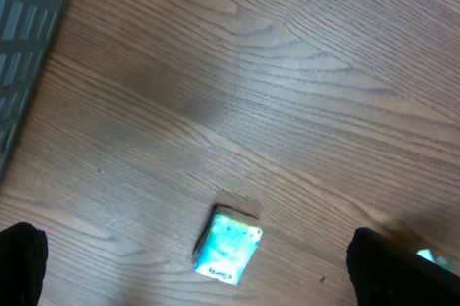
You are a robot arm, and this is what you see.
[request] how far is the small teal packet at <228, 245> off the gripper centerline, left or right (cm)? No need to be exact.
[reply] From here, 4 centimetres right.
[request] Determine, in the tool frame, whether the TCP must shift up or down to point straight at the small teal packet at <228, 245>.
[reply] It's down.
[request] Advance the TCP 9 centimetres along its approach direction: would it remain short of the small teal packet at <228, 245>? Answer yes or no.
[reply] Yes.
